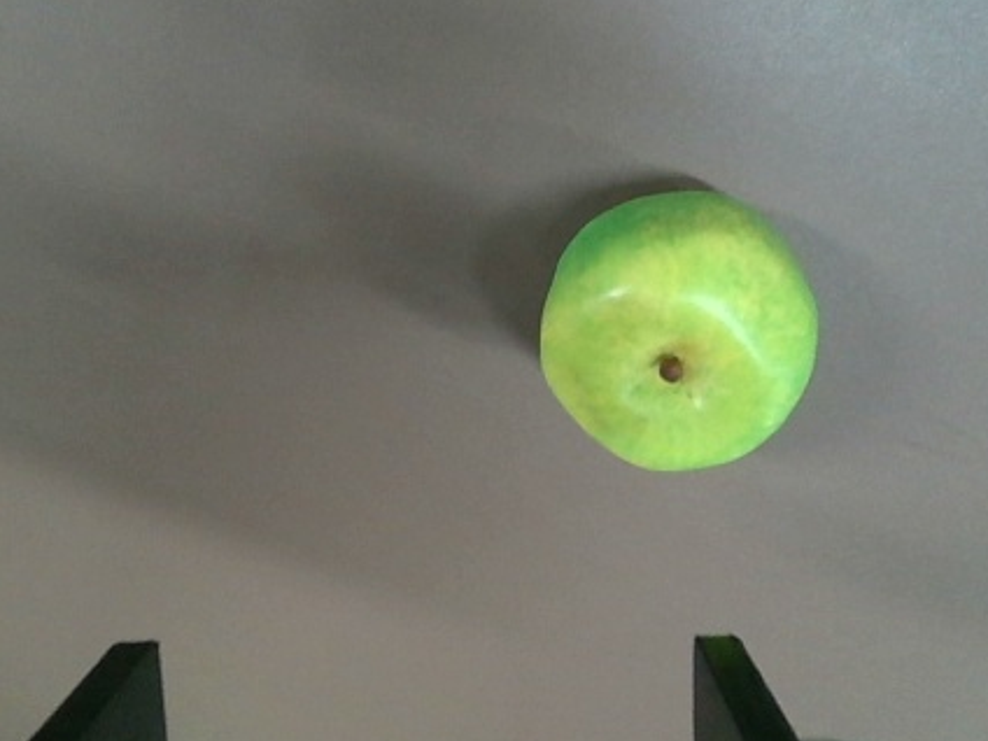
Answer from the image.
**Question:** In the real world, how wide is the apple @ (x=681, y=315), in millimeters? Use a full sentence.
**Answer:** The apple @ (x=681, y=315) is approximately 73 mm in width.

